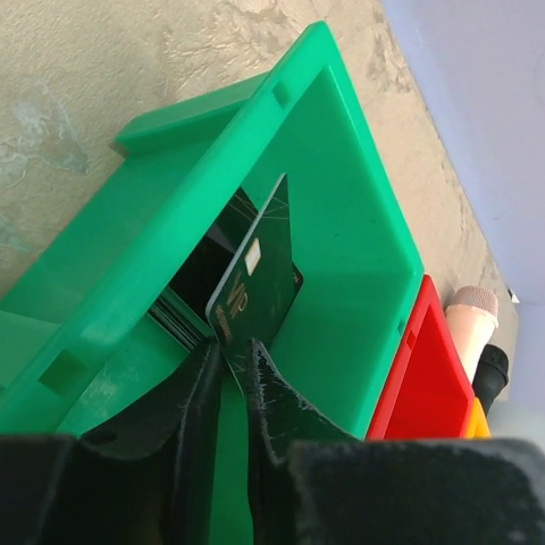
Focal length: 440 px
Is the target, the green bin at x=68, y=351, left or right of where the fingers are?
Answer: Left.
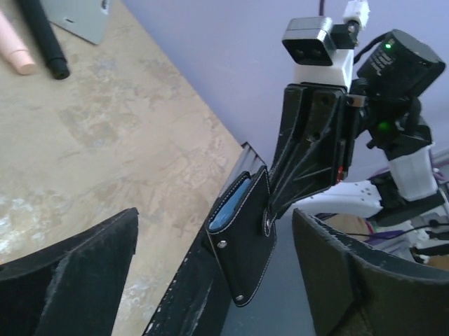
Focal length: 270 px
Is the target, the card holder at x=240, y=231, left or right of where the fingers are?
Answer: Right.
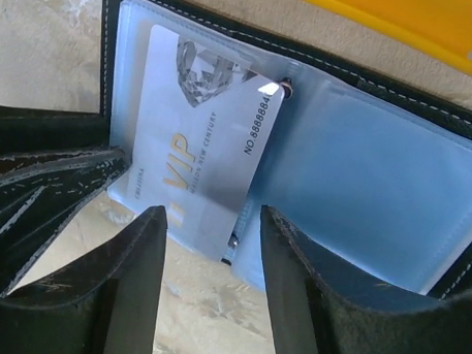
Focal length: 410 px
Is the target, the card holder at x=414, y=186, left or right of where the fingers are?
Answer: Right.
